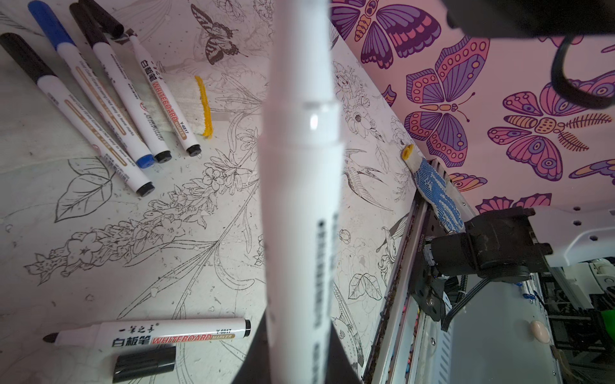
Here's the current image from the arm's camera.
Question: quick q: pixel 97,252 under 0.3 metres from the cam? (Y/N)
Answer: Y.

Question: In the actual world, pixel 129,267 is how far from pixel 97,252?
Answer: ~0.023 metres.

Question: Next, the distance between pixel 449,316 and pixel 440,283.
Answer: ~0.065 metres.

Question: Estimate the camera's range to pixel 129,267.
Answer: ~0.163 metres.

